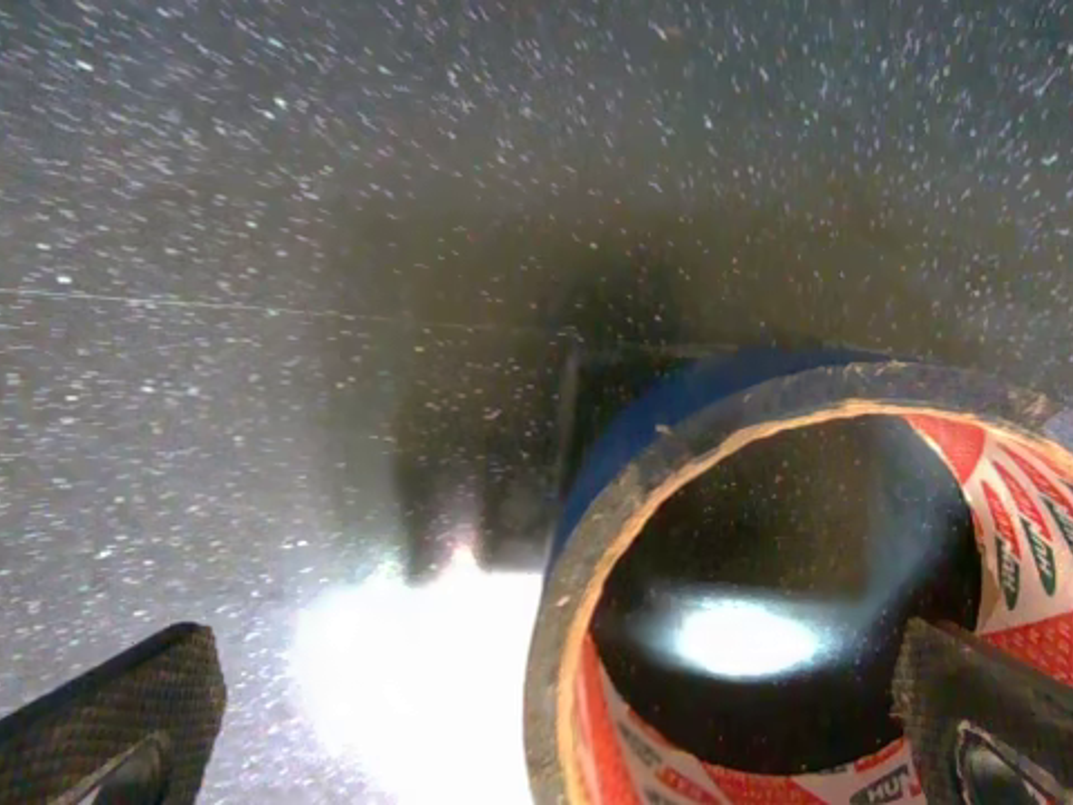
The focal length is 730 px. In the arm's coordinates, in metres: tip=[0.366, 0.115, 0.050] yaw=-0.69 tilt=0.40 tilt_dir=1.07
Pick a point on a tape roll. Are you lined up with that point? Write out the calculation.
Tape roll: at (629, 515)
Where the gripper would land: (561, 634)
Gap right in the image ≈ 0.009 m
Gap up in the image ≈ 0.019 m
Image right, in the arm's axes = (cos(yaw), sin(yaw)) = (cos(-0.69), sin(-0.69)) = (0.771, -0.637)
Image up, in the arm's axes = (-sin(yaw), cos(yaw)) = (0.637, 0.771)
Move = gap right · image right + gap up · image up = 0.009 · (0.771, -0.637) + 0.019 · (0.637, 0.771) = (0.019, 0.009) m
Target = tip + move = (0.366, 0.115) + (0.019, 0.009) = (0.385, 0.124) m
Length of the move = √(0.019² + 0.009²) = 0.021 m
Lined up (within 0.02 m)? 0.021 ≥ 0.02, so no
